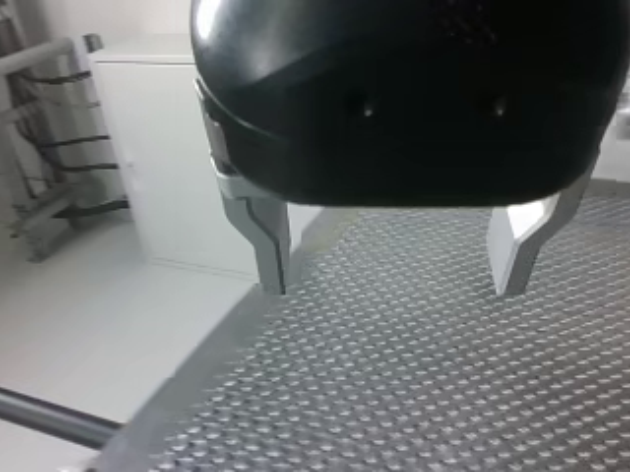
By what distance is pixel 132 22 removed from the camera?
199.5 cm

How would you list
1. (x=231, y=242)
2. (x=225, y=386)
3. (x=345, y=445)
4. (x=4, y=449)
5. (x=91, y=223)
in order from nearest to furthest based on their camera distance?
(x=345, y=445) < (x=225, y=386) < (x=4, y=449) < (x=231, y=242) < (x=91, y=223)

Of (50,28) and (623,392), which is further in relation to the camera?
(50,28)

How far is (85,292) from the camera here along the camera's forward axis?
202.3 centimetres

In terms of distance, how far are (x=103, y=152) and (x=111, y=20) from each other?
49.1 cm

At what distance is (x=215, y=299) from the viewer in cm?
190.2

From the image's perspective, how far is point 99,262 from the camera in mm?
2176

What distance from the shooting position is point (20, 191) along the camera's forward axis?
217.7 cm

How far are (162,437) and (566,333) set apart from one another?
401 millimetres

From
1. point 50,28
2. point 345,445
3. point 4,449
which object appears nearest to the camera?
point 345,445

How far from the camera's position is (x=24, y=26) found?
2.127 metres

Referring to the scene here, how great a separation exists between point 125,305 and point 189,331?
0.926 feet

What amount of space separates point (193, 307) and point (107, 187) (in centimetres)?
77.9

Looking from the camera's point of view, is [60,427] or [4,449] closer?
[60,427]

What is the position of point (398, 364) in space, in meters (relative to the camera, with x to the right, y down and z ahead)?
(0.082, 0.126, 0.578)

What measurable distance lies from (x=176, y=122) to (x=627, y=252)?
1333mm

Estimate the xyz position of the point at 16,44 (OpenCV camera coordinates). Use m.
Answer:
(-1.009, -0.650, 2.114)

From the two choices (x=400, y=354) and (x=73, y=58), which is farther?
(x=73, y=58)

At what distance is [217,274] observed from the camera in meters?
2.027

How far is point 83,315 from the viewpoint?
1.906 meters

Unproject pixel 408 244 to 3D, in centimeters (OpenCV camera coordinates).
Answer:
(12.2, 1.1, 77.2)

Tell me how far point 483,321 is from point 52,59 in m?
1.974

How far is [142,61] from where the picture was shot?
1677 millimetres
